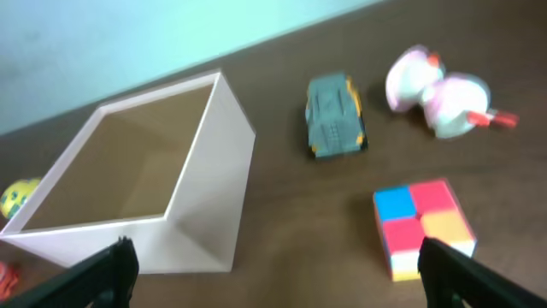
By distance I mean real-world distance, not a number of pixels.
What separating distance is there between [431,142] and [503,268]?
126mm

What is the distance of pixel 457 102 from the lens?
0.248 m

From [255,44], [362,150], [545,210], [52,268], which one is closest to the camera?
[545,210]

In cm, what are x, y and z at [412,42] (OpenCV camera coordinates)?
(20.8, -16.3, 40.4)

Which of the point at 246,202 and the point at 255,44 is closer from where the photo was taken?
the point at 246,202

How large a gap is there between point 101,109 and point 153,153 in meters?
0.093

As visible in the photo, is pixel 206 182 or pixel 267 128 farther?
pixel 267 128

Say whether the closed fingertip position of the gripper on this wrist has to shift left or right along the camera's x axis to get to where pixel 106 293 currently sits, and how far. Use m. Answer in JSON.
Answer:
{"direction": "left", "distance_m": 0.049}

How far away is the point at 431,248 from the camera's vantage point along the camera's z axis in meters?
0.086

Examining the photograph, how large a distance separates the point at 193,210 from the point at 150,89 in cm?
49.0

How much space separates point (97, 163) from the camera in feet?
1.128

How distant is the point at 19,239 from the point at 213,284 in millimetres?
170

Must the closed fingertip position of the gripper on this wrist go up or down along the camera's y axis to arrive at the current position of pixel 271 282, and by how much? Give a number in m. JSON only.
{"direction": "down", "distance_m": 0.076}

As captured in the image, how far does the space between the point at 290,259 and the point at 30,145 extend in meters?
0.701

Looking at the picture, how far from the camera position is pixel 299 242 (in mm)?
254

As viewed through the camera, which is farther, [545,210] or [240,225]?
[240,225]

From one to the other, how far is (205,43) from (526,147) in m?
0.551

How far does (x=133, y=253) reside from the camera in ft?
0.314

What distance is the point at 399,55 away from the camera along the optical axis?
0.394 metres

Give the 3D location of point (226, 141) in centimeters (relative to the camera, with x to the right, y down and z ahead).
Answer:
(-4.5, -1.2, 28.0)

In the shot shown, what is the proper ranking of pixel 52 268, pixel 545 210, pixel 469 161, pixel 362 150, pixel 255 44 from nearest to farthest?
pixel 545 210 → pixel 469 161 → pixel 362 150 → pixel 52 268 → pixel 255 44

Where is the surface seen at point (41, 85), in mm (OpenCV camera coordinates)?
(-551, -163, 659)

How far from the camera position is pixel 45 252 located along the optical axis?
0.824 feet

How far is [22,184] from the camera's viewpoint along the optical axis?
0.397m

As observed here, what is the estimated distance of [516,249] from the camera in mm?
196

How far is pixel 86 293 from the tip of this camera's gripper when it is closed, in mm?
53

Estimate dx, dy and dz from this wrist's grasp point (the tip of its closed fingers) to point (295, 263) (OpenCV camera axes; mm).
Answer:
(21, 61, 147)
